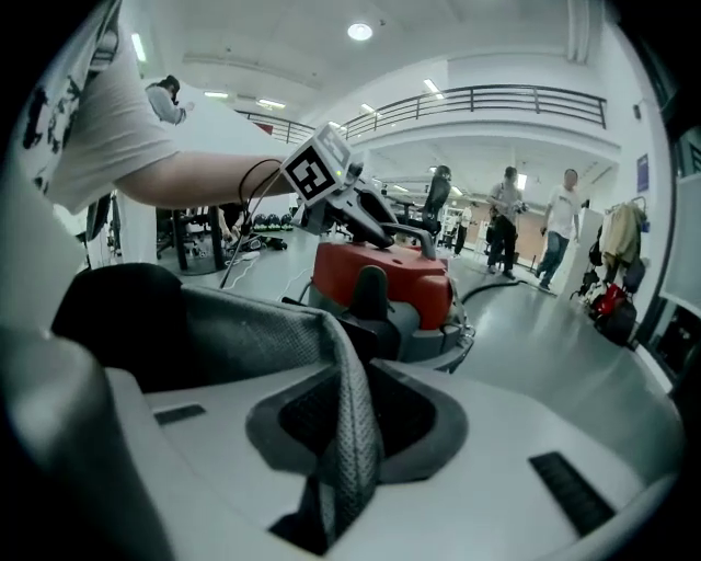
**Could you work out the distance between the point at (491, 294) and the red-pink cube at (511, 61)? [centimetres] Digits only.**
no red-pink cube in this image

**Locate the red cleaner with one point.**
(405, 282)

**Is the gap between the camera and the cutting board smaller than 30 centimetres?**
cutting board not visible

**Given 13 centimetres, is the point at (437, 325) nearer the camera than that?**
nope

